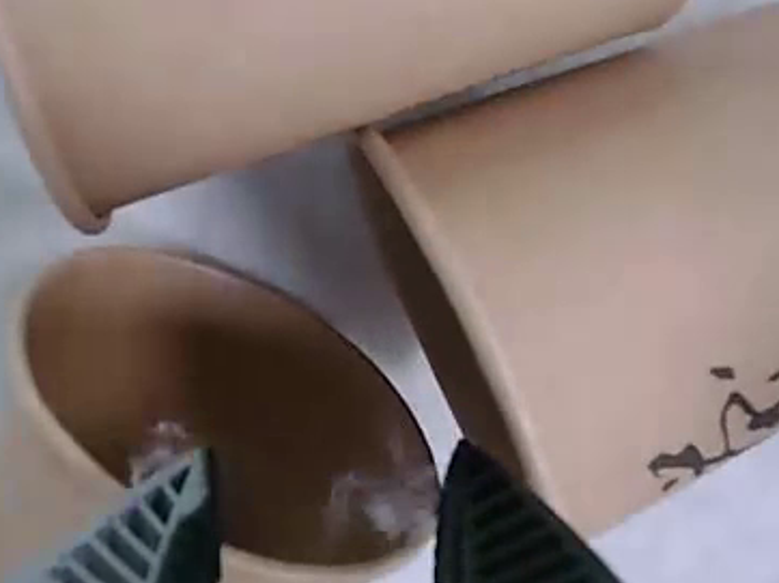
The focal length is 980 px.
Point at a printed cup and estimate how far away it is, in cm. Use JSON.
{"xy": [666, 287], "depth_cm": 12.2}
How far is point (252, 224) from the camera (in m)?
0.178
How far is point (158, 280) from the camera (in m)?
0.172
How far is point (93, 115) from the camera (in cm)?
10.9
